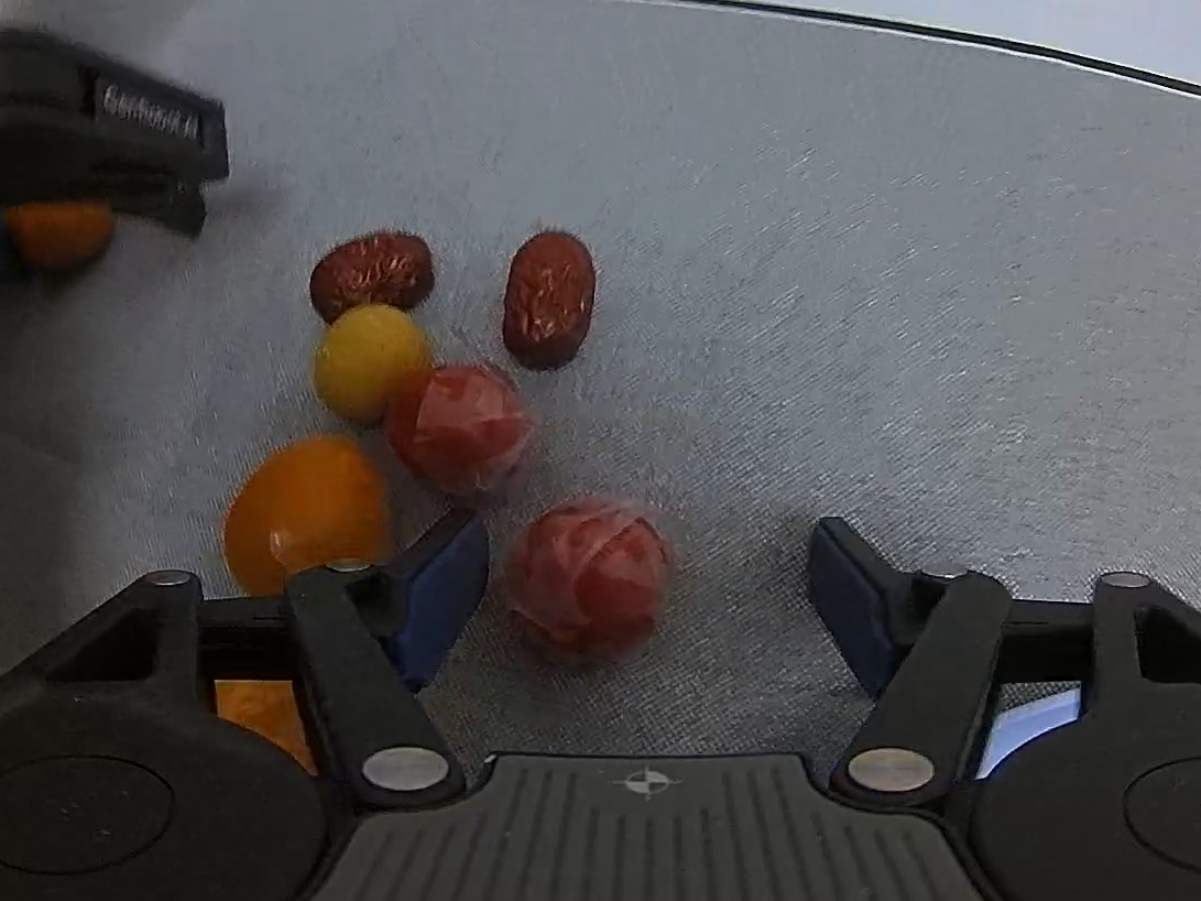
Measured side to side, is the red wrapped fruit near (589,581) larger than 0.06 m? nope
the yellow round fruit near (372,362) vs the red wrapped fruit near (589,581), which is further away I'd go with the yellow round fruit.
Which of the orange-yellow fruit near (306,514) and the grey cloth is the camera farther from? The grey cloth is further.
